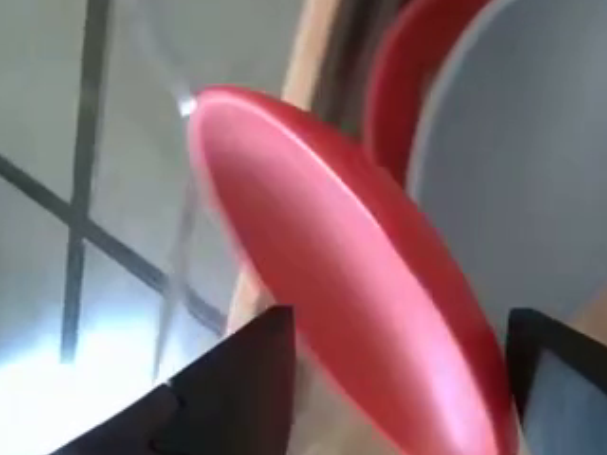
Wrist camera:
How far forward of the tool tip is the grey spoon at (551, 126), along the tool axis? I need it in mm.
50 mm
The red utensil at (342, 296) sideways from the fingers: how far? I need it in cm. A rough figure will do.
left: 1 cm
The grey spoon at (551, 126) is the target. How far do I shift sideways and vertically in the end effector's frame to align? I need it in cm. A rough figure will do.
right: 4 cm, up: 3 cm
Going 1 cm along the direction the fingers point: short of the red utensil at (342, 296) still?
yes
